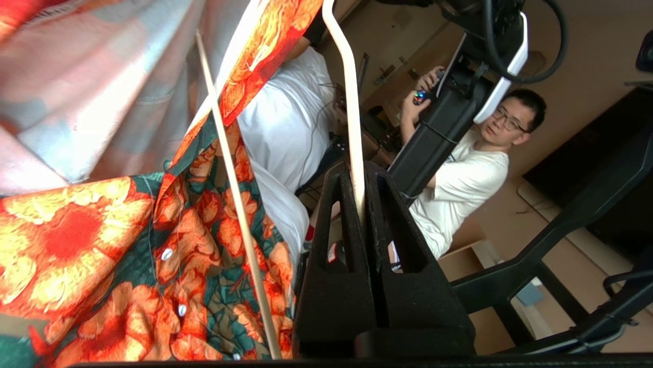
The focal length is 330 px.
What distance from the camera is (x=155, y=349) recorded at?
34.0 centimetres

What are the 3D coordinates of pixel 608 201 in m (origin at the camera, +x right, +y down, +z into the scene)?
(0.212, 0.010, 0.242)

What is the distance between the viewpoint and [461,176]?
1.282m

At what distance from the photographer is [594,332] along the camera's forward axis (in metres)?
0.212

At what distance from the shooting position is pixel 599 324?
0.693 ft

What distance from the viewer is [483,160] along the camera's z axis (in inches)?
49.44

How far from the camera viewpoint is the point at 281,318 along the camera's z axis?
1.740 ft

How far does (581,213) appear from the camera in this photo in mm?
252

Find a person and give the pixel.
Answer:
[470, 169]

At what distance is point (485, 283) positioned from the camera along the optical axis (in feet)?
0.957

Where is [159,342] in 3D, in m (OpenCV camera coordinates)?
(-0.176, 0.164, 0.348)
